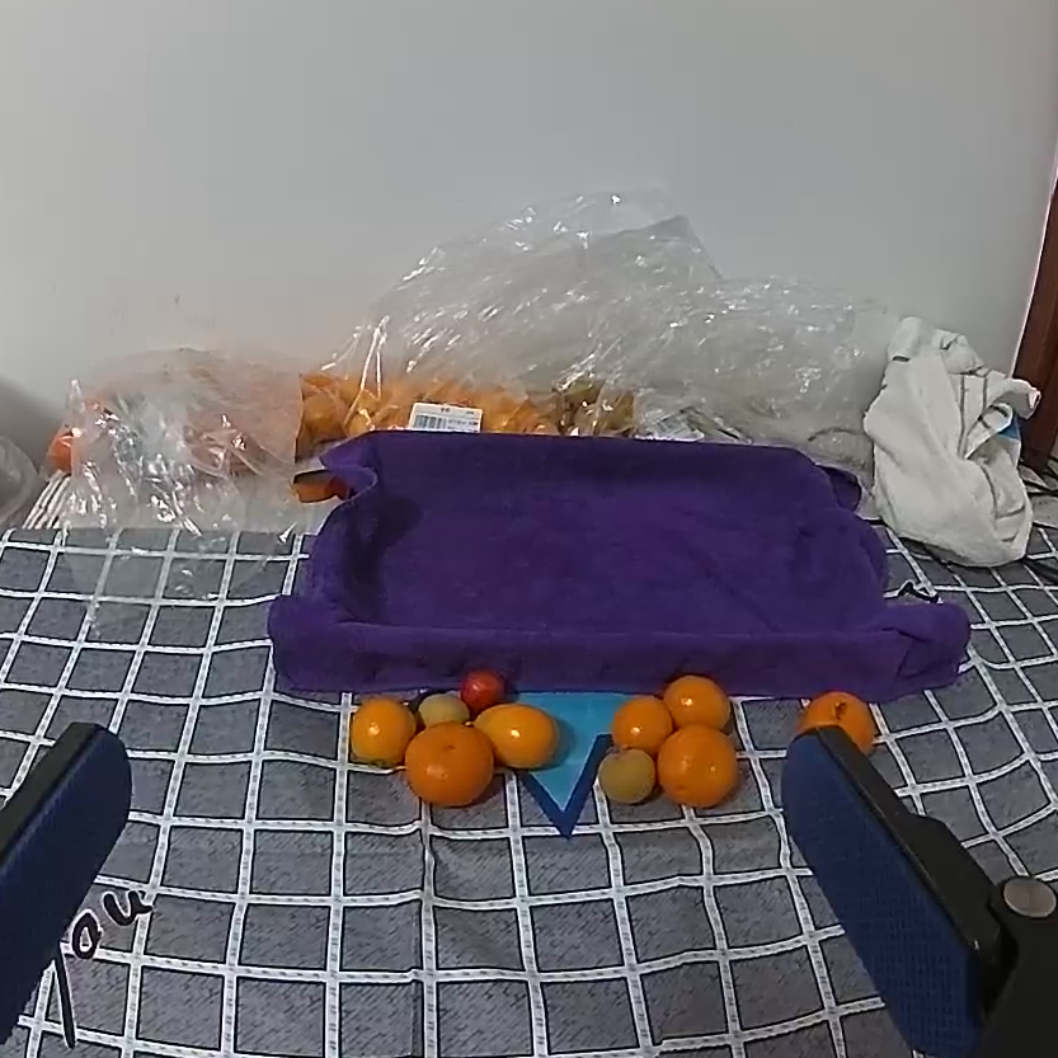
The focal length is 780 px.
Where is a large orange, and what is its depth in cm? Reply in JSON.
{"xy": [446, 763], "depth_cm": 34.6}
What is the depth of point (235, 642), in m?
0.436
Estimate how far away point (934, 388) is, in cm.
53.0
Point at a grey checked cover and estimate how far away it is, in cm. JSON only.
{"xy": [327, 1026], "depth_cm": 25.7}
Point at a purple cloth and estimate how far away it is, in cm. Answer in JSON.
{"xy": [545, 563], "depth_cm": 49.8}
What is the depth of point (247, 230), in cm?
62.1
